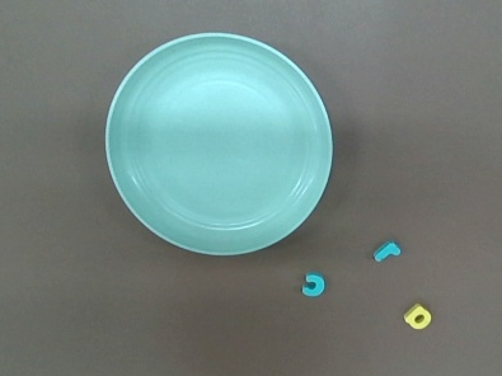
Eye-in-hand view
[request] The green plate located at [220, 137] — how wide is it in reality in inches? No need to be exact.
[reply] 8 inches.
